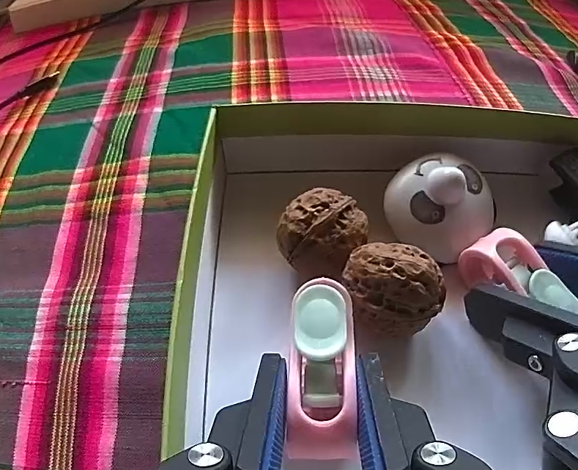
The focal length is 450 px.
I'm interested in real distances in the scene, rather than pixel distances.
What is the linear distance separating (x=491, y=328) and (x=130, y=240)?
13.5 cm

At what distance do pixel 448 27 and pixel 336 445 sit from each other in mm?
292

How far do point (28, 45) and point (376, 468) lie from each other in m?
0.377

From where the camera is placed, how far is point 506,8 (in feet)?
1.065

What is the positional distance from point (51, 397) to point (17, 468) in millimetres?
28

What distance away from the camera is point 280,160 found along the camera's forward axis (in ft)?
0.579

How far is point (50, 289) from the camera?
0.156 m

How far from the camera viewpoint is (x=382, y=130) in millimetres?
167

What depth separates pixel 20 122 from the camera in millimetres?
225

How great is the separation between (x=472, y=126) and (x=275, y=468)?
14.4cm

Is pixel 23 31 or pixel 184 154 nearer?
pixel 184 154

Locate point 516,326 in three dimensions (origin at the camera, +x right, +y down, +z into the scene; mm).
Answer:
(66, 26, 118)

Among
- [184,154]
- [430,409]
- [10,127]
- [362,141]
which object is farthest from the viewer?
[10,127]

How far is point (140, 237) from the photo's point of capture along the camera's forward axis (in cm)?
16.9

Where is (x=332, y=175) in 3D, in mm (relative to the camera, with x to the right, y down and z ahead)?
(17, -24, 182)

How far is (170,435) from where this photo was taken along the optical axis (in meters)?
0.093

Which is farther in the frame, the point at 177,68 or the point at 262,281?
the point at 177,68

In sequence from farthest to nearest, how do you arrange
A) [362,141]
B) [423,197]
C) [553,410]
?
[362,141] → [423,197] → [553,410]

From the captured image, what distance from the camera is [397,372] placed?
0.434 ft

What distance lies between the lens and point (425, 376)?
0.131 meters

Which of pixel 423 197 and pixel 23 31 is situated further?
pixel 23 31

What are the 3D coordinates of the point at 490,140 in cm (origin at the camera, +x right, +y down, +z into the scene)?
(8.2, -4.0, 17.0)
